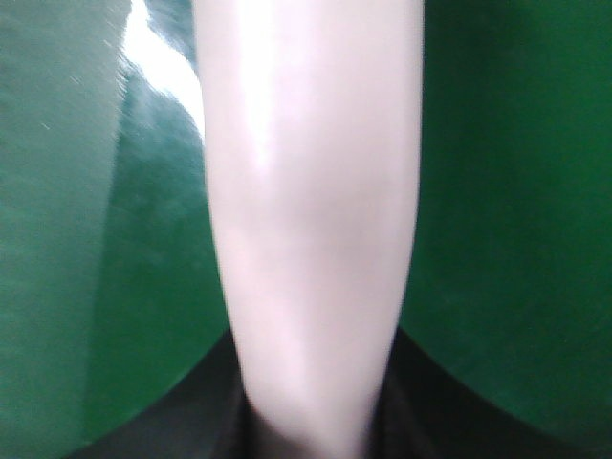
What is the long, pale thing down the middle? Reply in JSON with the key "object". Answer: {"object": "unclear; a smooth, blurry, pinkish-white elongated object"}
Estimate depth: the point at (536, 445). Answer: 63 mm.
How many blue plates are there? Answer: None.
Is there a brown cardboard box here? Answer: No, there isn't.
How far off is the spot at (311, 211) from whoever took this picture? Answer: 77 mm.
